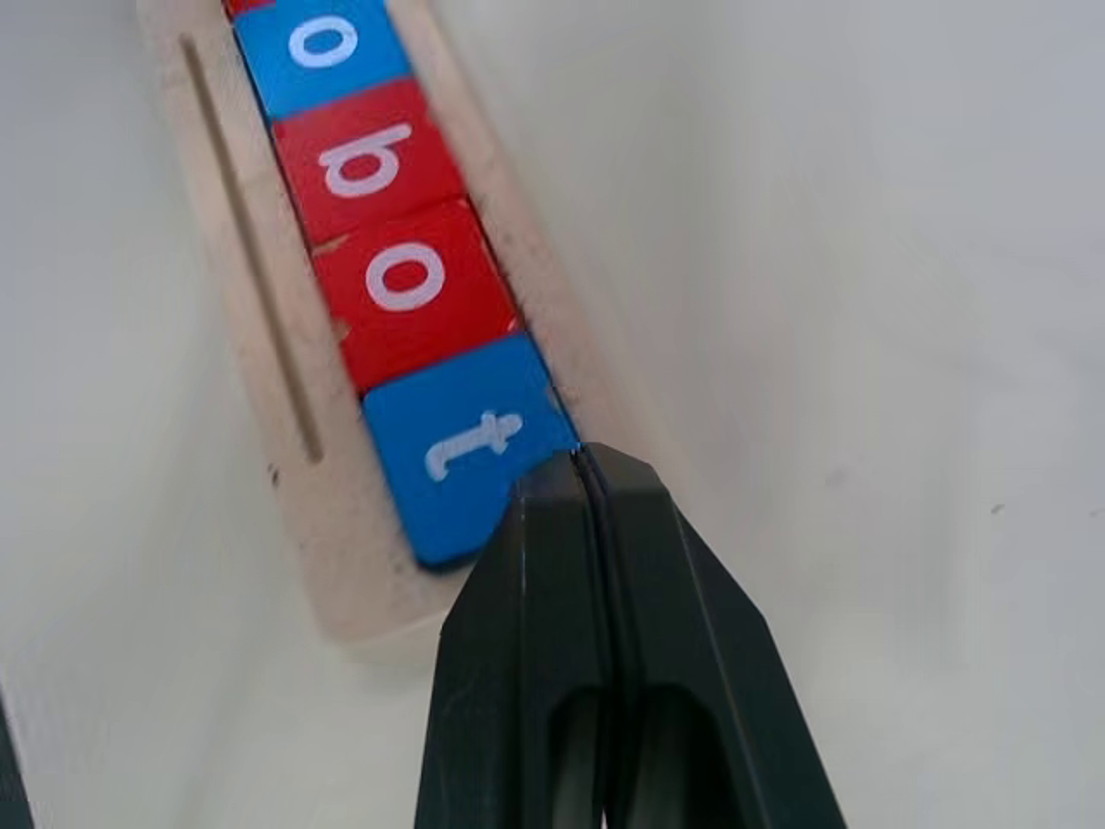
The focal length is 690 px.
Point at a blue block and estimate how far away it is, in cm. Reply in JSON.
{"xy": [467, 423], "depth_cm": 10.7}
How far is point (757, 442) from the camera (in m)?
0.124
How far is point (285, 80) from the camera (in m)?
0.136
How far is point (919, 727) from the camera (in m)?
0.109
